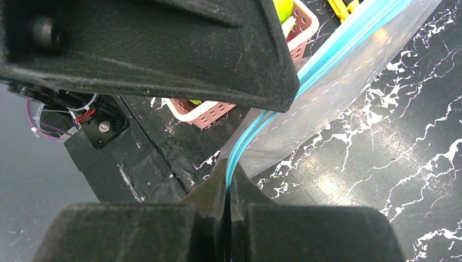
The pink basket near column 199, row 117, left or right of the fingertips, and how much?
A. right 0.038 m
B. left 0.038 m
B
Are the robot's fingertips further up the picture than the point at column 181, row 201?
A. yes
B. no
A
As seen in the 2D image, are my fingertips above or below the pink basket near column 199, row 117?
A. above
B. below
B
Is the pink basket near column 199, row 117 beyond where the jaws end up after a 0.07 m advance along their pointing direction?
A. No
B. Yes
B
